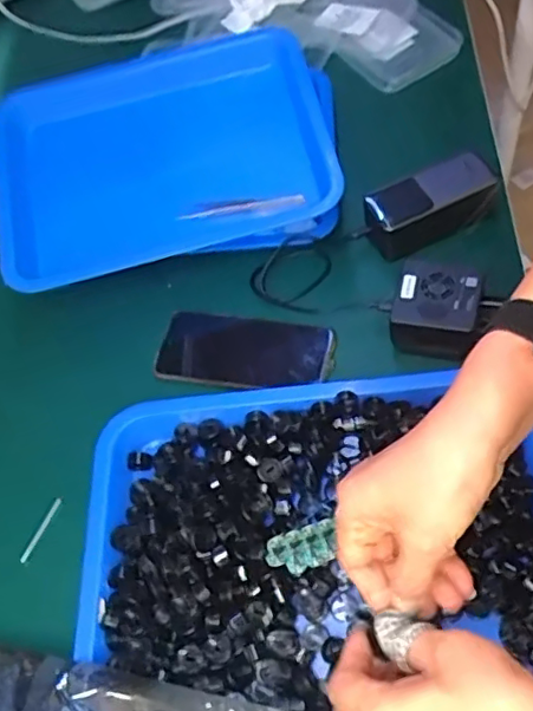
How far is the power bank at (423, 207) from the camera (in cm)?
67.3
